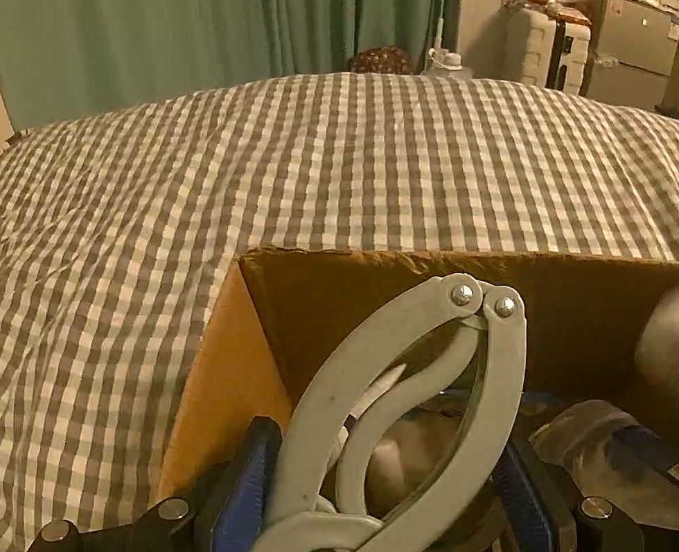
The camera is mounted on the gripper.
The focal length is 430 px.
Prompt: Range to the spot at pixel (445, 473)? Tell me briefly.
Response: The depth of the spot at pixel (445, 473) is 8.9 centimeters.

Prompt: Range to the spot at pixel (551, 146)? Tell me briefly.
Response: The depth of the spot at pixel (551, 146) is 36.4 centimeters.

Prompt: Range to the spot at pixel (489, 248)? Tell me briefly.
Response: The depth of the spot at pixel (489, 248) is 29.2 centimeters.

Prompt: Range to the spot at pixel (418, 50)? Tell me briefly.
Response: The depth of the spot at pixel (418, 50) is 195.1 centimeters.

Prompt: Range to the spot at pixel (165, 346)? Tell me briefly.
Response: The depth of the spot at pixel (165, 346) is 24.4 centimeters.

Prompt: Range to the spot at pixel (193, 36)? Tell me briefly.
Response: The depth of the spot at pixel (193, 36) is 118.0 centimeters.

